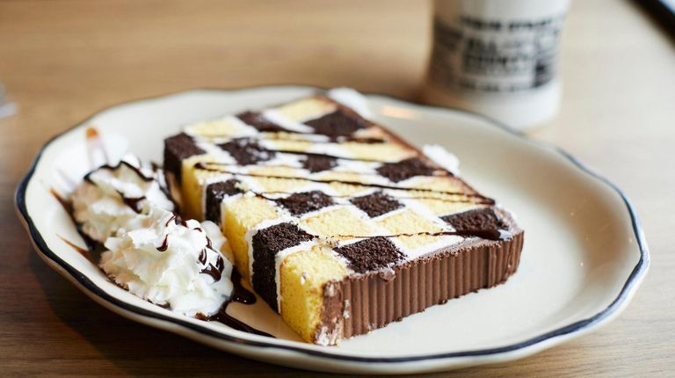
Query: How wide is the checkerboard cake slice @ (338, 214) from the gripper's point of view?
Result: 9.9 centimetres.
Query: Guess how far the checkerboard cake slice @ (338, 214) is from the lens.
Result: 50.8 centimetres.
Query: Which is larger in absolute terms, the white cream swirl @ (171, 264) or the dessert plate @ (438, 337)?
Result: The dessert plate.
